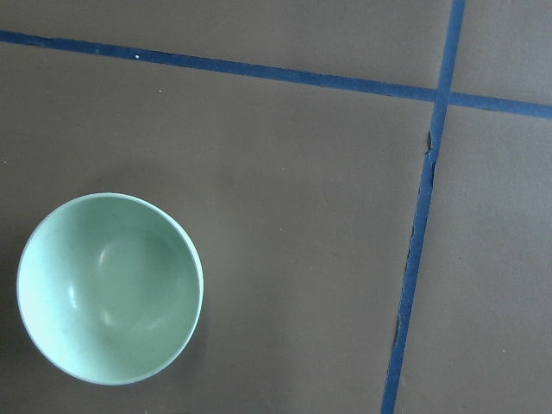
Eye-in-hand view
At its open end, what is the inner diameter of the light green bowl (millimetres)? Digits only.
127
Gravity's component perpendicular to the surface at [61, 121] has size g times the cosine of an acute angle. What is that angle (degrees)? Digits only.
0
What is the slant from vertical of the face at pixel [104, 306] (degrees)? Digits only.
72
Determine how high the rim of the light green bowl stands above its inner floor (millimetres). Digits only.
44
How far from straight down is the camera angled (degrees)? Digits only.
4
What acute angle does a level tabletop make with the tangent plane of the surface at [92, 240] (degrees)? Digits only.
52
